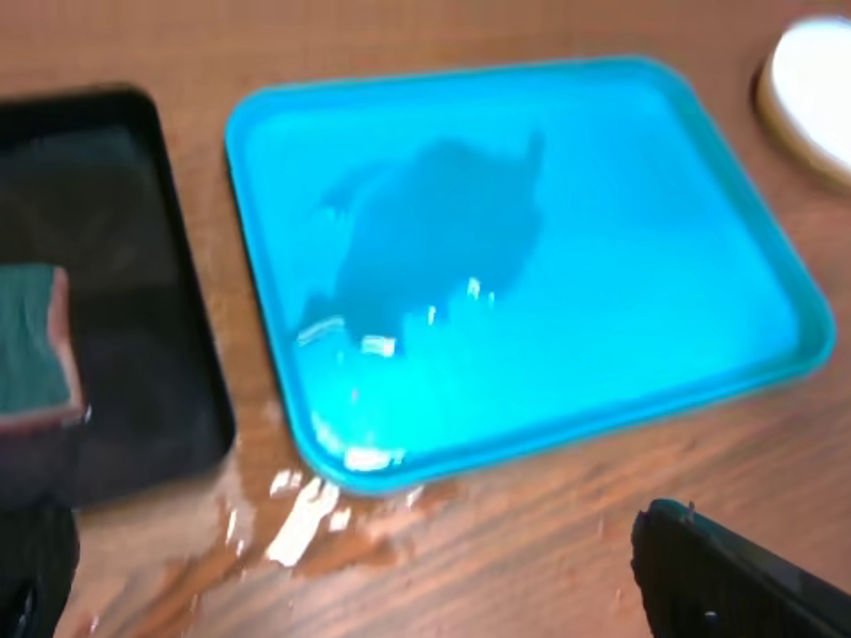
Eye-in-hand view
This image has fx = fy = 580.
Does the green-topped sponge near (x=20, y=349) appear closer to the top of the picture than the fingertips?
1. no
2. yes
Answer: 2.
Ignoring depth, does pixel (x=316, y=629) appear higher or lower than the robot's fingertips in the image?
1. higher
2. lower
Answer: 2.
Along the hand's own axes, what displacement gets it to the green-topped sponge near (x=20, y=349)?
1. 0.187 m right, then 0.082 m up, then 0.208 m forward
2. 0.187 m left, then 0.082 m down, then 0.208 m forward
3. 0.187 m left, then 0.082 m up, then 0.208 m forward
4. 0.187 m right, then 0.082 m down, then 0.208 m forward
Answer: 2.
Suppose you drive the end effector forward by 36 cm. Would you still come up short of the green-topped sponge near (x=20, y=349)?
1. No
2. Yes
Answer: 1.
